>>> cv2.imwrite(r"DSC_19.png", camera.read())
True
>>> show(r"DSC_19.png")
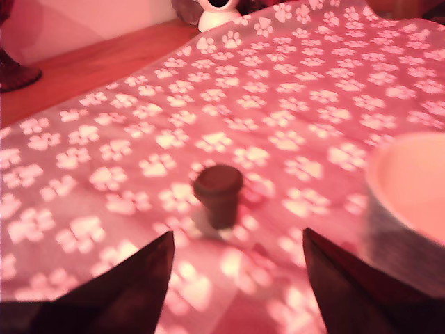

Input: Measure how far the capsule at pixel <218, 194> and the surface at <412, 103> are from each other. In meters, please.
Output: 0.271
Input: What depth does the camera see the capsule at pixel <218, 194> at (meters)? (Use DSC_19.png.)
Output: 0.197
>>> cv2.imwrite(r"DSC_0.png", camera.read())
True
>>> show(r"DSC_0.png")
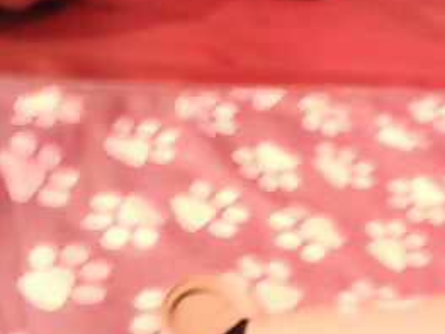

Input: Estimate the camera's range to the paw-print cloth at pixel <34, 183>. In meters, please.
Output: 0.322
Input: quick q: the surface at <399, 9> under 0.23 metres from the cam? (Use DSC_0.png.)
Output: No.
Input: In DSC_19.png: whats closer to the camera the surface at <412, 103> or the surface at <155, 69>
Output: surface at <412, 103>
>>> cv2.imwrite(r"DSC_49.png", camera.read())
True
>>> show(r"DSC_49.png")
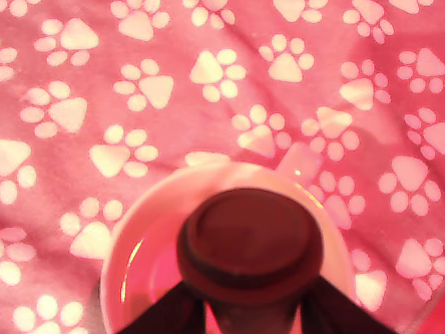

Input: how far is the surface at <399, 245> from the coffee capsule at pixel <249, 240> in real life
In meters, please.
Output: 0.161
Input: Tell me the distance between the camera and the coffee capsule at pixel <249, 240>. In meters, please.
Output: 0.103
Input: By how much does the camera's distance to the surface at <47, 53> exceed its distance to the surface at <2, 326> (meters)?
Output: 0.049
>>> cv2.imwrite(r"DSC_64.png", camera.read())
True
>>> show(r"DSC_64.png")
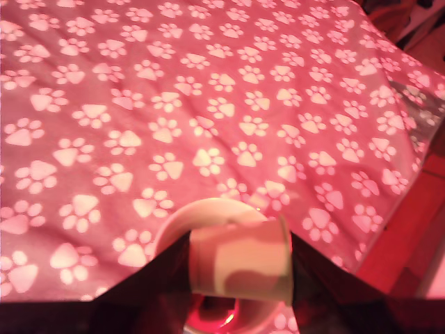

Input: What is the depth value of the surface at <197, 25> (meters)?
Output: 0.433
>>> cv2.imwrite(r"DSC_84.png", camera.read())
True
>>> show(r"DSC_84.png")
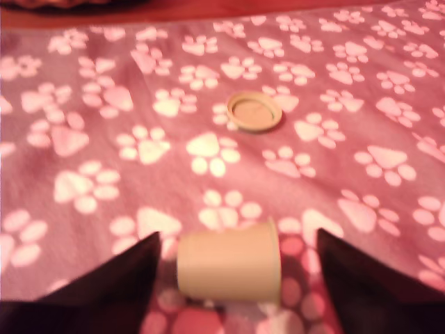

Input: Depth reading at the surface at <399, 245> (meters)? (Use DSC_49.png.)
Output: 0.236
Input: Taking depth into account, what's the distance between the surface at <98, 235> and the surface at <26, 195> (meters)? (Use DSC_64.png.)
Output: 0.069
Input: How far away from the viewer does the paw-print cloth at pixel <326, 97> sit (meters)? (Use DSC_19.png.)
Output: 0.370
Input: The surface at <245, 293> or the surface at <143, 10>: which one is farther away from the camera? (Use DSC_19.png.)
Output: surface at <143, 10>
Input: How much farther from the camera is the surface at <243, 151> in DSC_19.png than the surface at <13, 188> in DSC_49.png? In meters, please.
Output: 0.074
